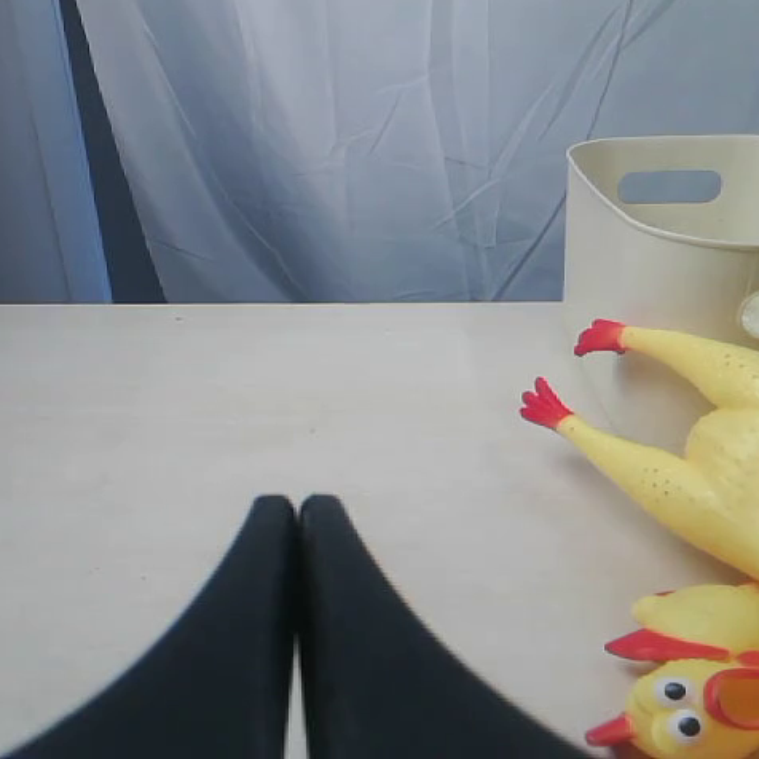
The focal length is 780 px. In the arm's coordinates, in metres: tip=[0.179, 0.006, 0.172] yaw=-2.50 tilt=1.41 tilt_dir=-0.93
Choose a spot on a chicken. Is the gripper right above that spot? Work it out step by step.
Chicken: pixel (731, 496)
Going straight down, the gripper lands: below the image
Offset right in the image ≈ 0.176 m
Offset up in the image ≈ 0.164 m
Image right, in the arm's axes = (cos(yaw), sin(yaw)) = (cos(-2.50), sin(-2.50)) = (-0.801, -0.598)
Image up, in the arm's axes = (-sin(yaw), cos(yaw)) = (0.598, -0.801)
Move = offset right · image right + offset up · image up = 0.176 · (-0.801, -0.598) + 0.164 · (0.598, -0.801) = (-0.043, -0.237) m
Goal = tip + move = (0.179, 0.006) + (-0.043, -0.237) = (0.136, -0.231) m
Length of the move = √((-0.043)² + (-0.237)²) = 0.241 m
Lined up (within 0.02 m)? 0.241 ≥ 0.02, so no
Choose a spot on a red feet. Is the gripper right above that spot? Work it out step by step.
Red feet: pixel (542, 408)
Going straight down, the gripper lands: below the image
Offset right in the image ≈ 0.139 m
Offset up in the image ≈ 0.288 m
Image right, in the arm's axes = (cos(yaw), sin(yaw)) = (cos(-2.50), sin(-2.50)) = (-0.801, -0.598)
Image up, in the arm's axes = (-sin(yaw), cos(yaw)) = (0.598, -0.801)
Move = offset right · image right + offset up · image up = 0.139 · (-0.801, -0.598) + 0.288 · (0.598, -0.801) = (0.061, -0.314) m
Goal = tip + move = (0.179, 0.006) + (0.061, -0.314) = (0.240, -0.308) m
Length of the move = √(0.061² + (-0.314)²) = 0.320 m
Lined up (within 0.02 m)? 0.320 ≥ 0.02, so no
